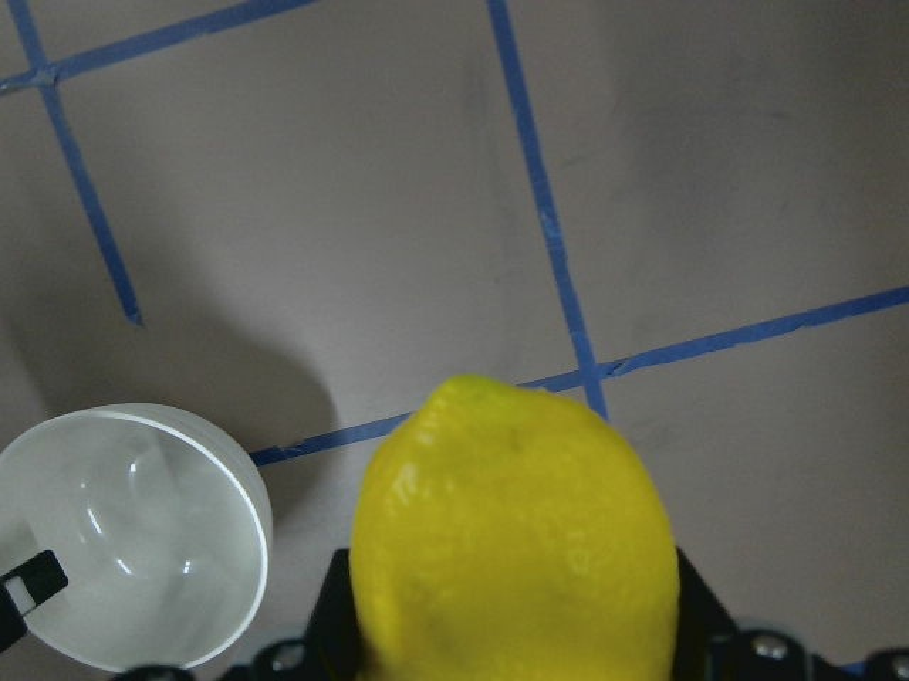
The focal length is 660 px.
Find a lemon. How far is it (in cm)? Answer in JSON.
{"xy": [513, 549], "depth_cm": 12.1}
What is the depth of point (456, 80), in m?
0.346
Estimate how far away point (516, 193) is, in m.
0.360
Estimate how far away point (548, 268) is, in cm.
36.9
